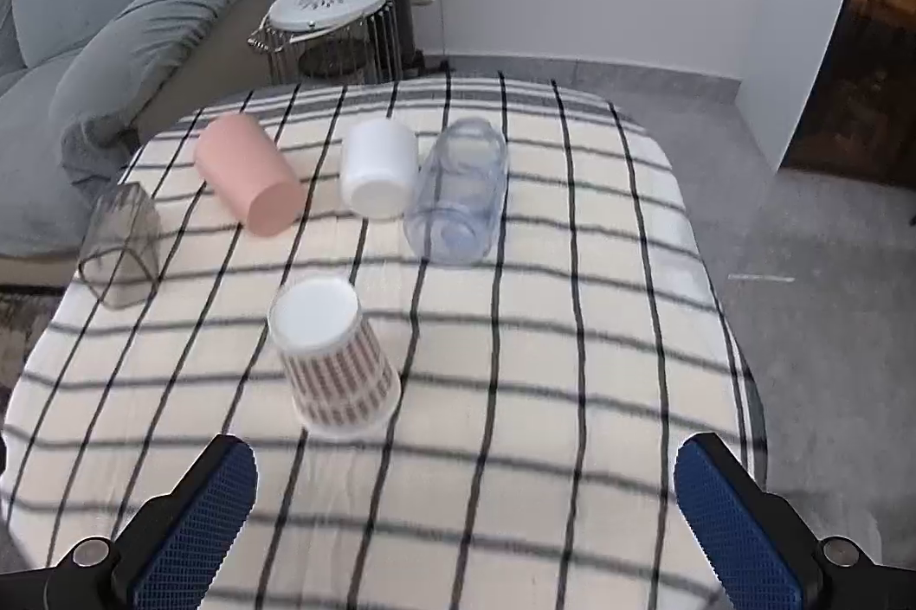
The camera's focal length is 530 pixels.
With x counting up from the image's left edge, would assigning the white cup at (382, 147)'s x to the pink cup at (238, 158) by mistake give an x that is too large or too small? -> too large
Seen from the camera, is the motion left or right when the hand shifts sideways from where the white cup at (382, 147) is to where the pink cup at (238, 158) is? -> left
